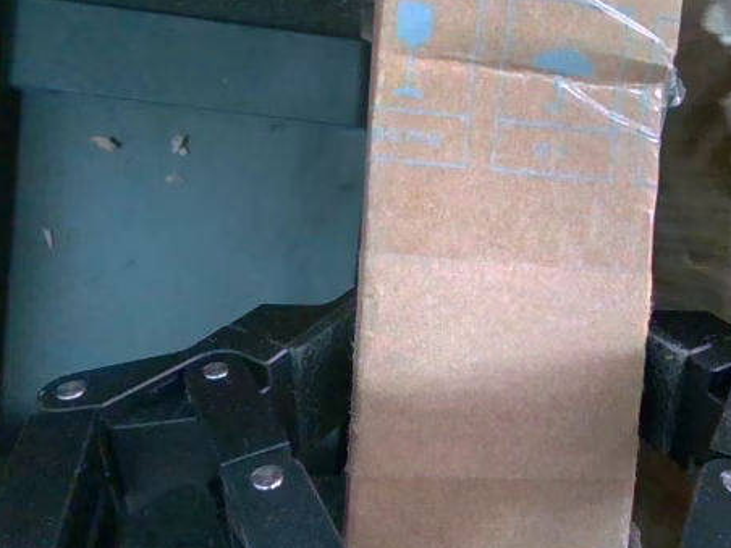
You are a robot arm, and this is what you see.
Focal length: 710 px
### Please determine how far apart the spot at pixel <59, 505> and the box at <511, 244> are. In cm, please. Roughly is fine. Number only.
8

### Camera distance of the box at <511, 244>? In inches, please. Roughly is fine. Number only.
5

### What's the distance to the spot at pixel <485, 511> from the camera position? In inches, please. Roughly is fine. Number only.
5

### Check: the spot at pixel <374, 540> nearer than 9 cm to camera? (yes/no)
No

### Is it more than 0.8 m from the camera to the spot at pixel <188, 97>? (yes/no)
No

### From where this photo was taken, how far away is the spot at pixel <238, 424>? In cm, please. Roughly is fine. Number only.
10

